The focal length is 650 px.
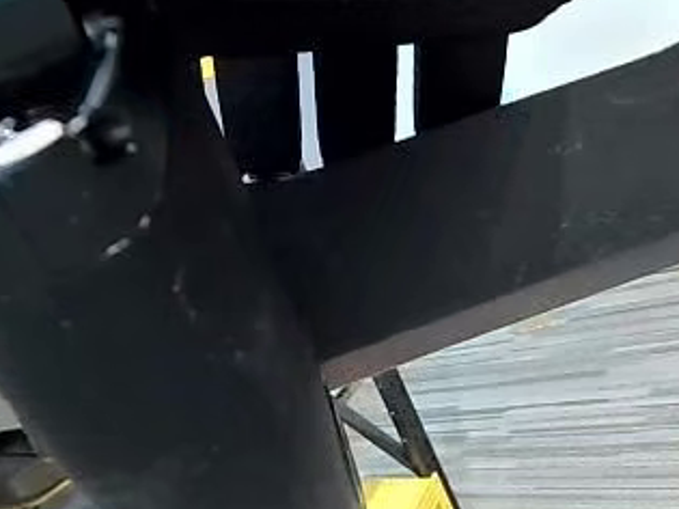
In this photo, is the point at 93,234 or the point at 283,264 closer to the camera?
the point at 93,234

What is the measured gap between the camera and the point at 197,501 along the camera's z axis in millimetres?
73

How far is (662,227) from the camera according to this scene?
9.2cm

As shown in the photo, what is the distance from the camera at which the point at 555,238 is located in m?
0.089

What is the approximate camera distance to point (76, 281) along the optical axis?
57 millimetres

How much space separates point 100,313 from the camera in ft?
0.196

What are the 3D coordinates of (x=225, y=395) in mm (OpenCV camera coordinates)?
(-12, 15, 69)

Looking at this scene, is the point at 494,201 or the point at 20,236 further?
the point at 494,201

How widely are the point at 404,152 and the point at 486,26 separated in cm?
1.9

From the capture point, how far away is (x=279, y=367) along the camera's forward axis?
2.85 inches

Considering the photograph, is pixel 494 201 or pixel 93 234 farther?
pixel 494 201

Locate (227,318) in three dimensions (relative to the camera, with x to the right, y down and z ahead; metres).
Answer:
(-0.012, 0.007, 0.067)

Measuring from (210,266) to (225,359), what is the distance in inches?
0.41

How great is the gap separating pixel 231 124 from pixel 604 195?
55 millimetres

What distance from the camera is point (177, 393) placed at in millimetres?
67

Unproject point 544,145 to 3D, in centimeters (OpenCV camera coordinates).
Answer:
(2.7, -1.4, 8.9)

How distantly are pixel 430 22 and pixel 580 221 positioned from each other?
0.118 ft

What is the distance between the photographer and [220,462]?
0.071 m

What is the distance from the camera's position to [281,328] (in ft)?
0.240
